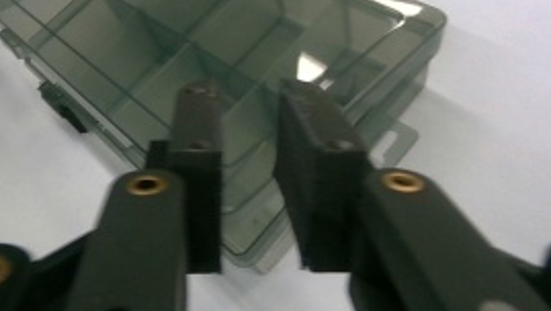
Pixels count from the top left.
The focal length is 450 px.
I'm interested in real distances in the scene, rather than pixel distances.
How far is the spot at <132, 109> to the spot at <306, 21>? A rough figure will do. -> about 0.12m
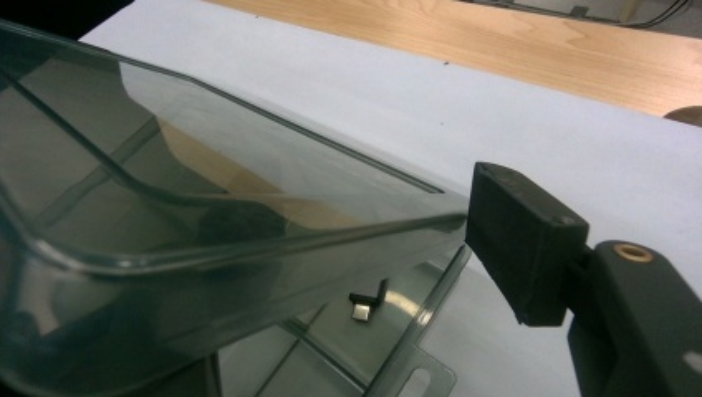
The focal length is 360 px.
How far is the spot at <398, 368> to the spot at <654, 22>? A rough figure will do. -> about 1.48m
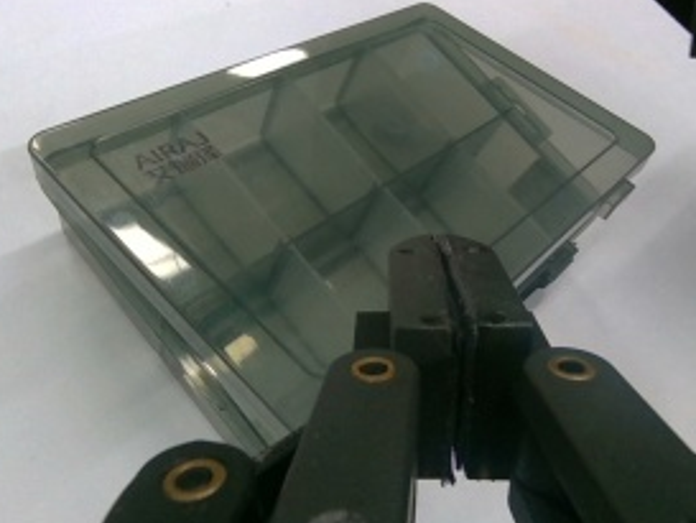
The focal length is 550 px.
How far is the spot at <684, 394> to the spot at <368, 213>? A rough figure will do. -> about 0.19m
